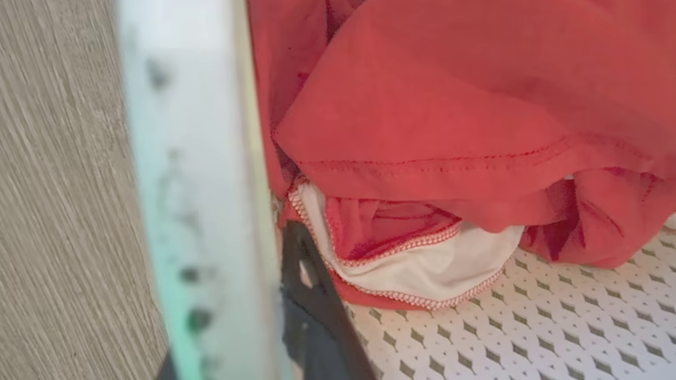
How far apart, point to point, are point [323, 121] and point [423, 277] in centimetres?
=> ~8.1 centimeters.
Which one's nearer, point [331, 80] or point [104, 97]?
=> Point [331, 80].
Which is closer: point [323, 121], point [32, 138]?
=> Point [323, 121].
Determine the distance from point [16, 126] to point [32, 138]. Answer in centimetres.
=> ~0.8 centimeters.
